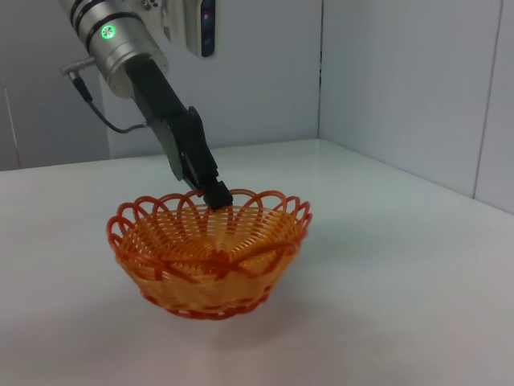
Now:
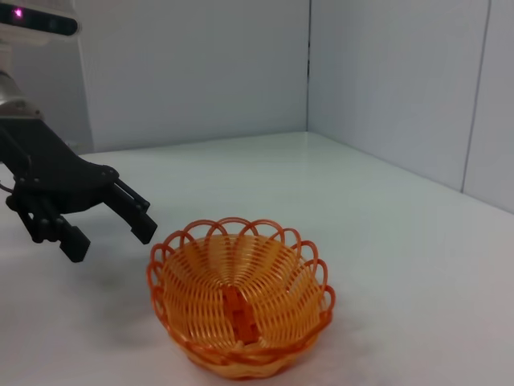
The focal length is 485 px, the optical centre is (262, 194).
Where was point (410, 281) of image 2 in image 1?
[424, 283]
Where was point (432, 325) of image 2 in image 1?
[446, 325]
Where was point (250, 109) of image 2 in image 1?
[262, 117]
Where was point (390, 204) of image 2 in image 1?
[402, 209]
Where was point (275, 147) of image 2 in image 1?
[286, 154]
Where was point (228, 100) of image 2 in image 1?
[240, 108]
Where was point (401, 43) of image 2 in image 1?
[412, 52]
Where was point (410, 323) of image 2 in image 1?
[425, 324]
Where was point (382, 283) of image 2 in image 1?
[396, 285]
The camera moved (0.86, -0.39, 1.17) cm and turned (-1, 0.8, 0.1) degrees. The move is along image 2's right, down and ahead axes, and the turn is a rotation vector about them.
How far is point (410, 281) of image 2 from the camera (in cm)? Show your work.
In image 1: (424, 283)
Lens distortion: small
Without the rotation = (424, 283) rotated by (1, -0.8, -0.1) degrees = (416, 274)
Disparity in y = 274 - 281 = -7 px, too small to triangulate
Estimated depth ≈ 41.6 cm
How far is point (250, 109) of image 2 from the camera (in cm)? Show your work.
In image 1: (262, 117)
Lens distortion: small
Without the rotation = (262, 117) rotated by (1, -0.8, -0.1) degrees = (255, 108)
Disparity in x = 255 - 250 = 5 px, too small to triangulate
Estimated depth ≈ 90.2 cm
